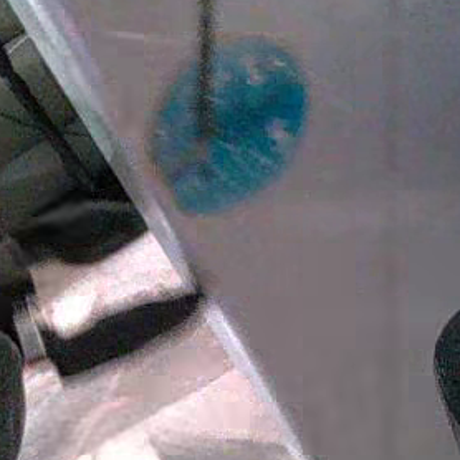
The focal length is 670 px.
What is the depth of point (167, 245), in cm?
30.0
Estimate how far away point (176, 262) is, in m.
0.307
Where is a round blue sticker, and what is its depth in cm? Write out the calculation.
Position in the image: (257, 81)
Edge pixels: (164, 174), (301, 73)
Span in pixels = √((301 − 164)² + (174 − 73)²) = 170 px
True span ≈ 7.7 cm
Depth = focal length × true span / span in pixels = 670 × 7.7 / 170 = 30.3 cm
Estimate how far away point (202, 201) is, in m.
0.292
